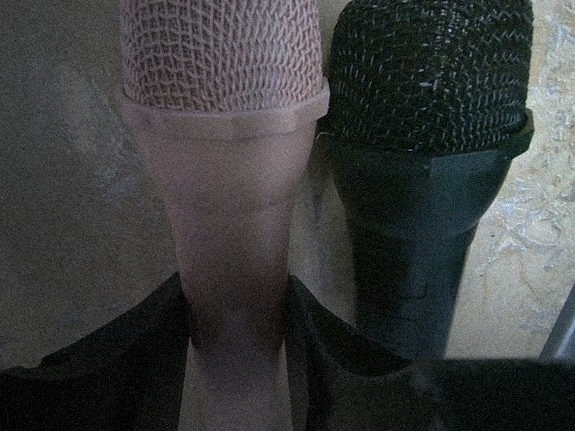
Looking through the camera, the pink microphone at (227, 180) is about 4 in away.
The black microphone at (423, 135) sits 3 in from the camera.
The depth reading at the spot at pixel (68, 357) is 3 in.
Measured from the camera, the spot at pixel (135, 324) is 4 in away.
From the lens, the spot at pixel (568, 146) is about 5 in away.
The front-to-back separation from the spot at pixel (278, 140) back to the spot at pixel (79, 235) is 2 in.
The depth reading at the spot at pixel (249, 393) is 5 in.
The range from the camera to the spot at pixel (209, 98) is 3 in.
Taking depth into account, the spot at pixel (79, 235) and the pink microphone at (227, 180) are 3 in apart.
